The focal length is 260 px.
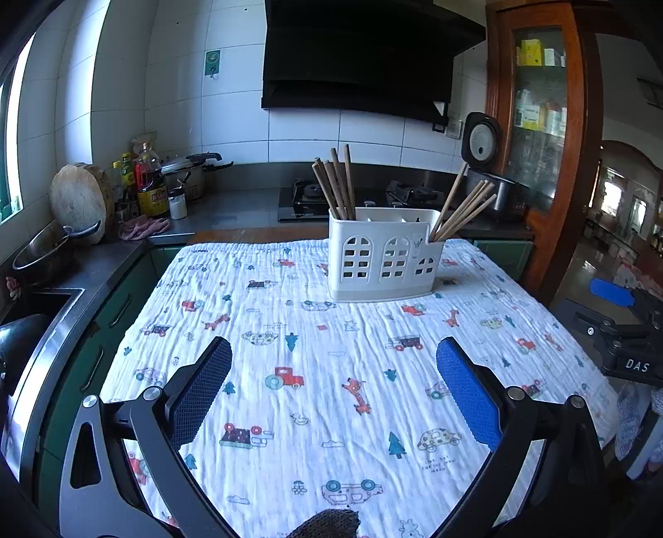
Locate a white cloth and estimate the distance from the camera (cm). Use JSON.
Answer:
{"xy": [331, 372], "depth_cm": 29.3}

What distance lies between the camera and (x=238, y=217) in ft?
2.55

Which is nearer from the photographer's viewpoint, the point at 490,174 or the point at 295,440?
the point at 295,440

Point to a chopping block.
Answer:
(81, 198)

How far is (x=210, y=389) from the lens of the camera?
84mm

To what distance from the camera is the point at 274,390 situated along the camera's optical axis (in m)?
0.26

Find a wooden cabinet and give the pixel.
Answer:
(538,123)

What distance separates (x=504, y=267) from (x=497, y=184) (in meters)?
0.36

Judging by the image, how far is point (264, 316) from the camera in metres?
0.38

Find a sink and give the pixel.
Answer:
(37, 306)

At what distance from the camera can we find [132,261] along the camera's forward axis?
557mm

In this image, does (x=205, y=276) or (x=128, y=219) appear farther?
(x=128, y=219)

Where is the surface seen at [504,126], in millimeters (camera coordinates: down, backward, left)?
(-759, -992, -913)

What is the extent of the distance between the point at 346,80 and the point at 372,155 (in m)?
0.40

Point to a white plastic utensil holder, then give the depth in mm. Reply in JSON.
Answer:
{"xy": [383, 258], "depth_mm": 382}

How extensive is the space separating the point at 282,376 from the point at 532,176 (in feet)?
4.55

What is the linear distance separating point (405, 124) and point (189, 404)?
133.1cm

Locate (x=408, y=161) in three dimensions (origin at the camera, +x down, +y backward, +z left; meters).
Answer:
(-0.543, -1.196, -0.378)

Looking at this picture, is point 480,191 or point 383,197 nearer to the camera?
point 480,191

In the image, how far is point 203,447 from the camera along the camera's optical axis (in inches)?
7.33

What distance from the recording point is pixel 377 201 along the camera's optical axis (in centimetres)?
101.1

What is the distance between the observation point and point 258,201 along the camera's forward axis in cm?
94.0
